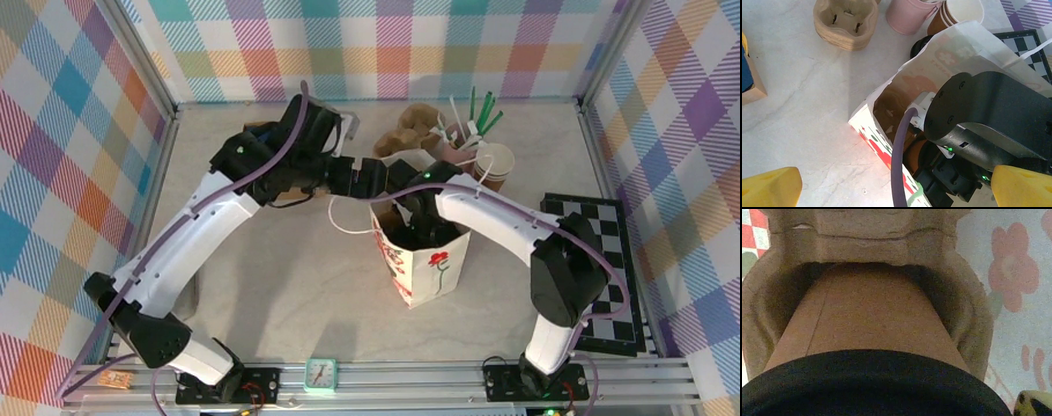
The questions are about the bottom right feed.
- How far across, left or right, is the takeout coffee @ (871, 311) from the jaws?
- Right 0.5 cm.
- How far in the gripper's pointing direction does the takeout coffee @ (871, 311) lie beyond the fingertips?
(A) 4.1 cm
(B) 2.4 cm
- B
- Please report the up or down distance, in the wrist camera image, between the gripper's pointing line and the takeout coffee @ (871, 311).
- Up 1.9 cm.
